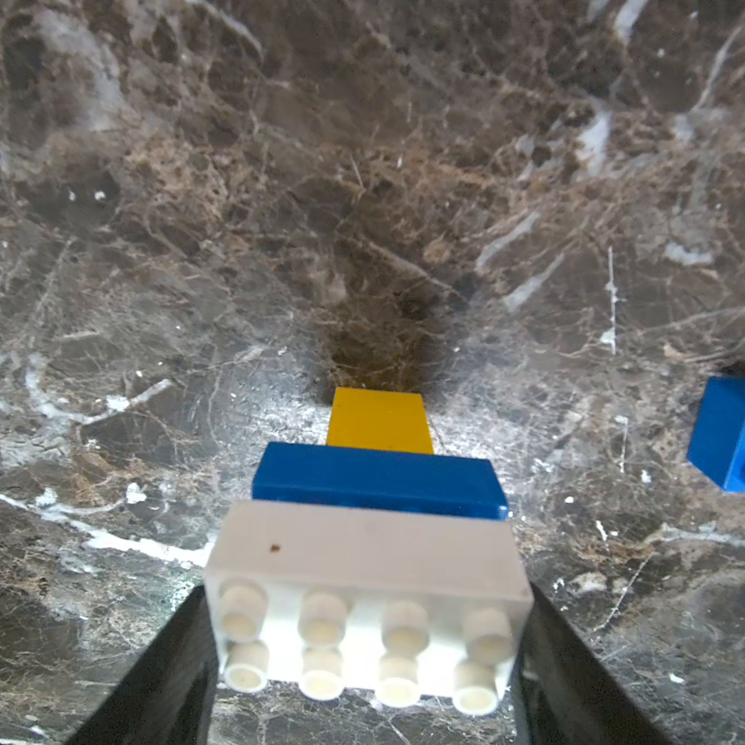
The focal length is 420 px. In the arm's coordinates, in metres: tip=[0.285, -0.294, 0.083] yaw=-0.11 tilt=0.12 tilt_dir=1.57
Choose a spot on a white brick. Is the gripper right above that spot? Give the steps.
White brick: pixel (369, 568)
Where the gripper would land: (361, 609)
Offset right in the image: about 0.002 m
Offset up in the image: about 0.019 m
Image right, in the arm's axes = (cos(yaw), sin(yaw)) = (cos(-0.11), sin(-0.11)) = (0.994, -0.110)
Image up, in the arm's axes = (-sin(yaw), cos(yaw)) = (0.110, 0.994)
Move = offset right * image right + offset up * image up = 0.002 * (0.994, -0.110) + 0.019 * (0.110, 0.994) = (0.004, 0.019) m
Goal = tip + move = (0.285, -0.294) + (0.004, 0.019) = (0.289, -0.275) m
Distance to move = sqrt(0.004^2 + 0.019^2) = 0.019 m
Lined up (within 0.02 m)? 0.019 < 0.02, so yes
